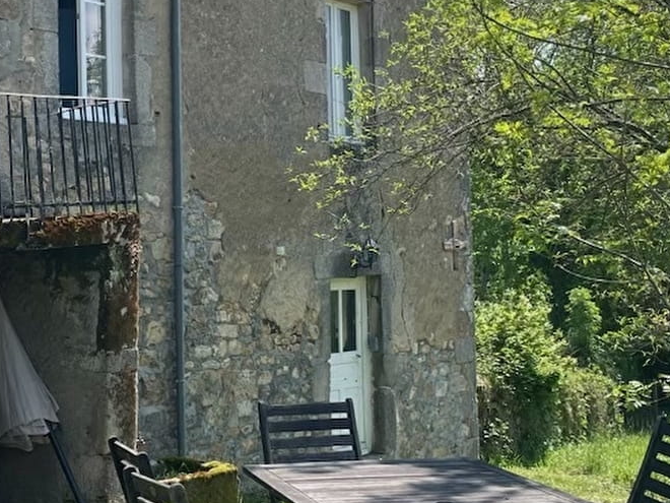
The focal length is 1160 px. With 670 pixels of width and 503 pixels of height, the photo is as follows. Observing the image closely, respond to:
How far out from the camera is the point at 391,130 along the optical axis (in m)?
9.61

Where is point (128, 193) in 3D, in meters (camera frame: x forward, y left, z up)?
(7.92, 1.42, 0.40)

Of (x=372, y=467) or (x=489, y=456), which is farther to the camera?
(x=489, y=456)

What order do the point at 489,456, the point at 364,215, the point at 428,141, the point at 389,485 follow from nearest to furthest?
the point at 389,485, the point at 428,141, the point at 364,215, the point at 489,456

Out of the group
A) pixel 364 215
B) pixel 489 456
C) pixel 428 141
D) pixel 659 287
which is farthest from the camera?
pixel 489 456

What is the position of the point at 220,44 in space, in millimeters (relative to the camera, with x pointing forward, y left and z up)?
(8872, 881, 1596)

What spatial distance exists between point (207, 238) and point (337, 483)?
423 centimetres

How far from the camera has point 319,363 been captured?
10.00 m

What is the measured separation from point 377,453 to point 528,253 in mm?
10012

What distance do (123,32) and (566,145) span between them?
3182mm

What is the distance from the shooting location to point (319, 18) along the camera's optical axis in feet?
32.7

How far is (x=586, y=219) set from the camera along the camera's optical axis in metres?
7.76

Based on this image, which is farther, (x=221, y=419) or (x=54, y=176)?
(x=221, y=419)

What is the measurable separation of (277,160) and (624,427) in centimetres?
961

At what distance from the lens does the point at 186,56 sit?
852 cm

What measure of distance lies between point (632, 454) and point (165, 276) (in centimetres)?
748

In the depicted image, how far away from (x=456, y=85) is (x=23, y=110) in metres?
3.01

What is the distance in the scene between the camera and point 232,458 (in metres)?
8.90

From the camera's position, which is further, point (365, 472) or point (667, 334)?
point (667, 334)

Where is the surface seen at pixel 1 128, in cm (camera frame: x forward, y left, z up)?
(718, 210, 77)

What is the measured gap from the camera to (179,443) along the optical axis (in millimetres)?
8301

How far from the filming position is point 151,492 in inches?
139

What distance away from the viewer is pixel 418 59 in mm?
9415
